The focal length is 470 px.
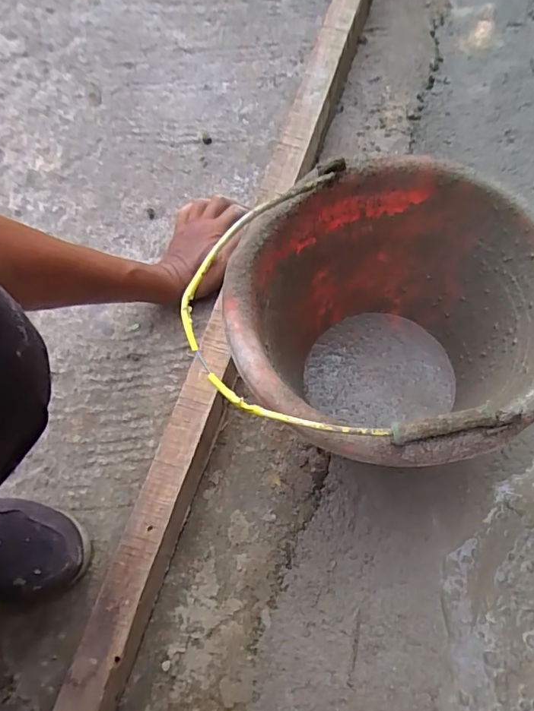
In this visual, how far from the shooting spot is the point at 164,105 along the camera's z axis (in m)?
0.792

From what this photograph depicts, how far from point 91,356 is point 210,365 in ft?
0.583

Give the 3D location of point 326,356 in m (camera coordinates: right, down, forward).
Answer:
(0.076, 0.007, 0.573)

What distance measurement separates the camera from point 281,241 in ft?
1.449

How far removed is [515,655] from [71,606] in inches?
18.40

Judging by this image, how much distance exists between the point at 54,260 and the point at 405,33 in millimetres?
659

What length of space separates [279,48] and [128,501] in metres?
0.704

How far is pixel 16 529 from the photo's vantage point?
50.9cm

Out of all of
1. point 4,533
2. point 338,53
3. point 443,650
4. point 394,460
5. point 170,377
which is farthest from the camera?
point 338,53

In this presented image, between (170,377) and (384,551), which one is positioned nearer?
(384,551)

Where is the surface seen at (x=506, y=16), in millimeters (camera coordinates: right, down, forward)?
(392, -531, 821)

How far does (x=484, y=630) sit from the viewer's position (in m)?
0.413

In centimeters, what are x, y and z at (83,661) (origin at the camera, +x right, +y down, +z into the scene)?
(-16.8, 28.5, 42.1)

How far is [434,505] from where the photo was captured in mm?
480

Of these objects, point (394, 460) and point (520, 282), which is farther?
point (520, 282)

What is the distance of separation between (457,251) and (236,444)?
31.8cm

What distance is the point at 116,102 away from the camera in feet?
2.687

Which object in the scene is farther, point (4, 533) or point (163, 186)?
point (163, 186)

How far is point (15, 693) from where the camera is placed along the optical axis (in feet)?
1.560

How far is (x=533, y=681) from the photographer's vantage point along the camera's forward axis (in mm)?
383

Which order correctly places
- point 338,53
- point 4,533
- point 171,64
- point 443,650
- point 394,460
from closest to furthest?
point 394,460, point 443,650, point 4,533, point 338,53, point 171,64

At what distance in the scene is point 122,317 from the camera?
0.648m

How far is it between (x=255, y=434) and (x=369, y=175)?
293 mm
